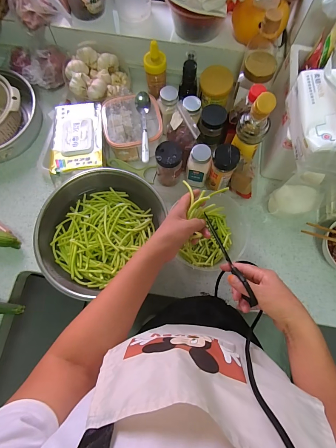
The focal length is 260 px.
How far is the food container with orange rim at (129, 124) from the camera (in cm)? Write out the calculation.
Edges: (131, 94), (131, 162)
Actual size across the line of sight ≈ 16.8 cm
Size in pixels = 162 − 94 = 68 px
Depth = focal length × actual size ÷ size in pixels = 260 × 16.8 ÷ 68 = 64.2 cm
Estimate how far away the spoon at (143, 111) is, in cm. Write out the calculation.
Edges: (142, 91), (142, 162)
Actual size across the line of sight ≈ 15.9 cm
Size in pixels = 162 − 91 = 71 px
Depth = focal length × actual size ÷ size in pixels = 260 × 15.9 ÷ 71 = 58.2 cm
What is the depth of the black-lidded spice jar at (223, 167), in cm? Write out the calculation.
Edges: (231, 144), (213, 190)
Actual size across the line of sight ≈ 10.8 cm
Size in pixels = √((231 − 213)² + (190 − 144)²) = 49 px
Depth = focal length × actual size ÷ size in pixels = 260 × 10.8 ÷ 49 = 57.3 cm
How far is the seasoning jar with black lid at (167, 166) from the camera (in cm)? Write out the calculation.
Edges: (168, 140), (168, 186)
Actual size across the line of sight ≈ 10.8 cm
Size in pixels = 186 − 140 = 46 px
Depth = focal length × actual size ÷ size in pixels = 260 × 10.8 ÷ 46 = 61.0 cm
